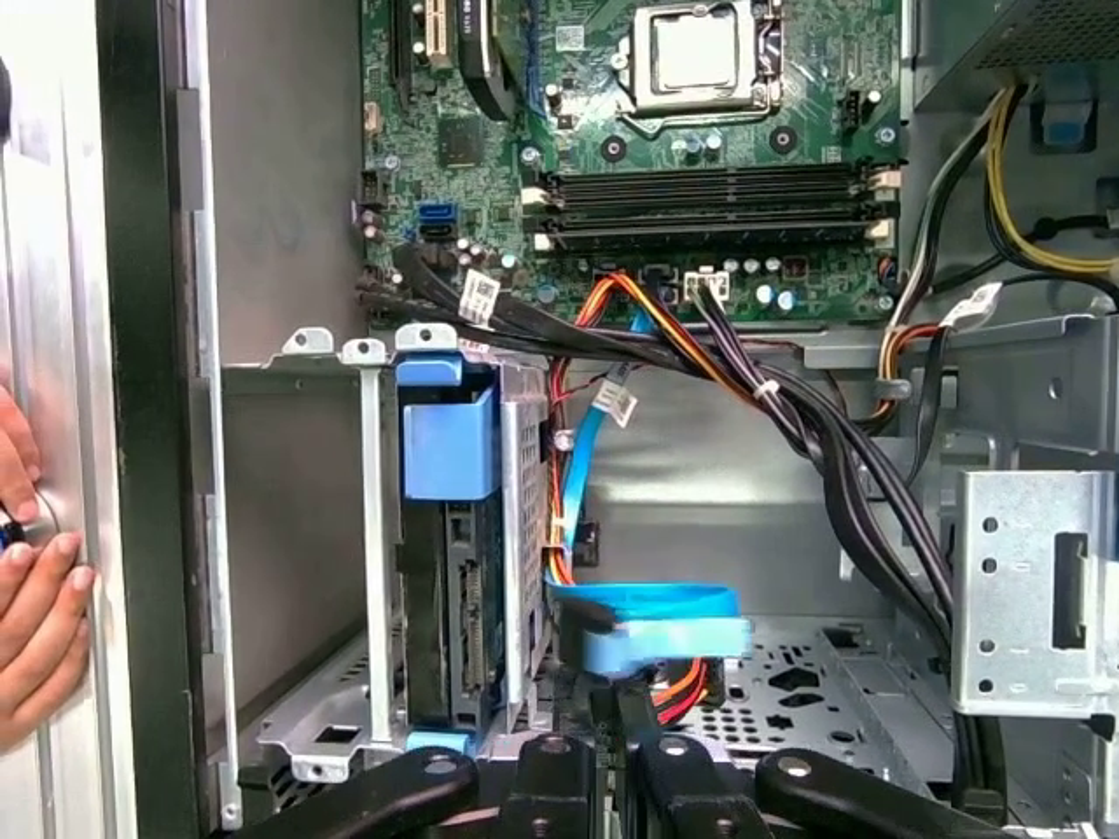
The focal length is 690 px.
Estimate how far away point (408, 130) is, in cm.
32.5
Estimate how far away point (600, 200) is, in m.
0.307
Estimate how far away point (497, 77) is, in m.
0.265
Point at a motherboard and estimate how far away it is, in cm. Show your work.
Position in the image: (556, 144)
Edges: (364, 161), (899, 161)
Span in pixels = 899 - 364 = 535 px
True span ≈ 24.1 cm
Depth = focal length · true span / span in pixels = 690 · 24.1 / 535 = 31.1 cm
